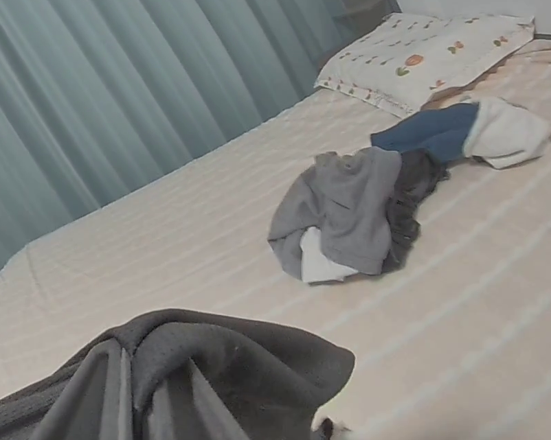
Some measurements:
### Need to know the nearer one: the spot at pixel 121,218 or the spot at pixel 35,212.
the spot at pixel 121,218

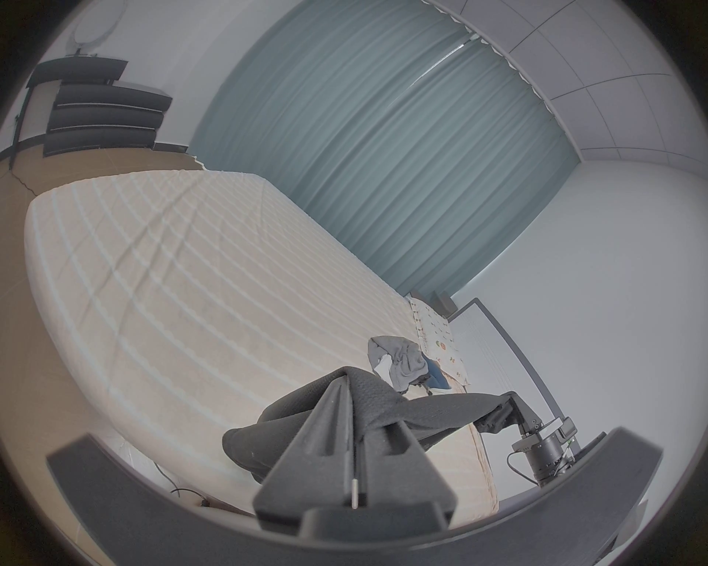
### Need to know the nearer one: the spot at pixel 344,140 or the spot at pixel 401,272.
the spot at pixel 344,140

